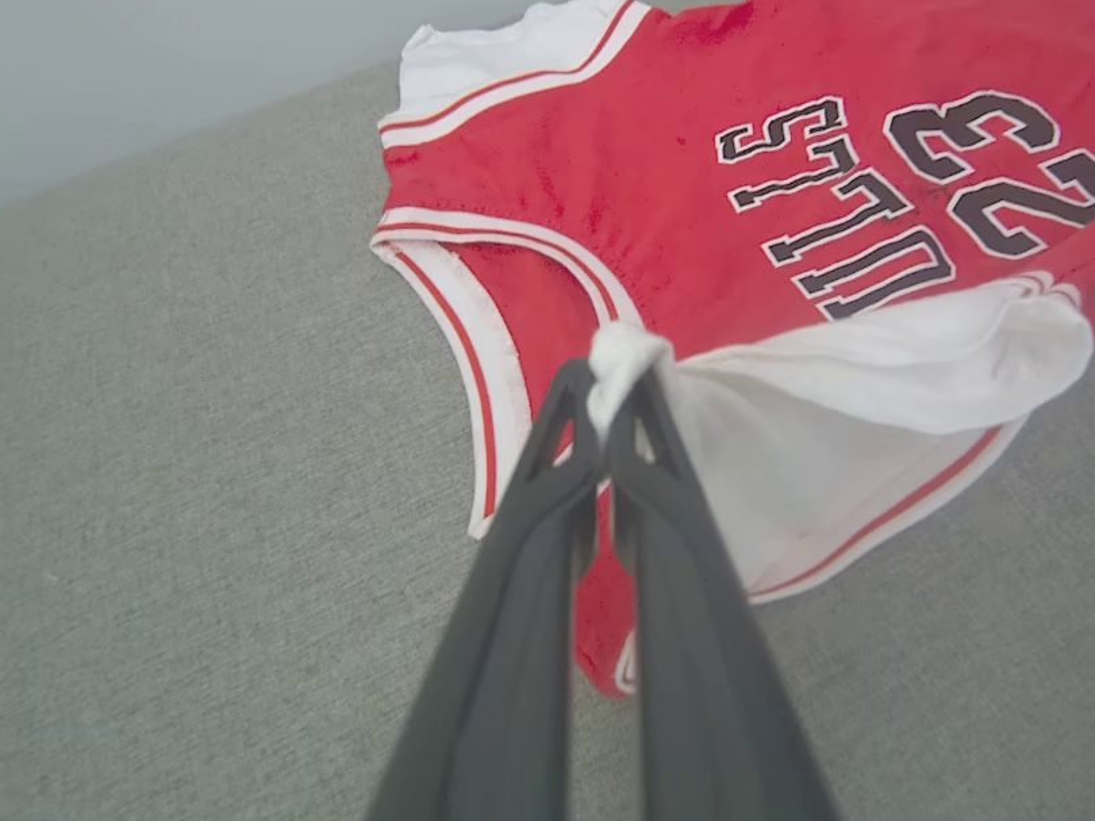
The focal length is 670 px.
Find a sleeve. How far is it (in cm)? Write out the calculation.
Location: (521, 292)
Edge pixels: (379, 257), (605, 265)
Apparent size = √((605 − 379)² + (265 − 257)²) = 226 px
Actual size ≈ 10.0 cm
Distance = focal length × actual size / apparent size = 670 × 10.0 / 226 = 29.6 cm
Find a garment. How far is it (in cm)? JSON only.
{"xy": [815, 175], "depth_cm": 29.6}
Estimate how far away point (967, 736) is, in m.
0.188
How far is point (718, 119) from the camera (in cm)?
32.3
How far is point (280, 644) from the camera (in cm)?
20.6
